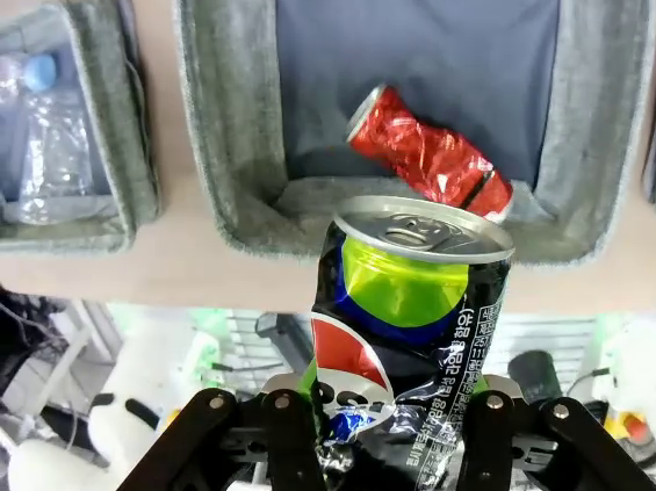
Which of the image's two halves, right or left, should you print if you want the crushed red can at pixel <434, 158> out of the print?
A) right
B) left
B
Where would you grab the crushed red can at pixel <434, 158>, its right or left side, to pull it in toward the middle of the image?
A) right
B) left
B
Under the rule 'ignore the dark printed can at pixel <411, 279> unless it is the nearer of it and the crushed red can at pixel <434, 158> to the lens', is the dark printed can at pixel <411, 279> ignored?
A) yes
B) no
B
Would the dark printed can at pixel <411, 279> take up more of the picture if it were relocated to the crushed red can at pixel <434, 158>'s position?
A) yes
B) no
B
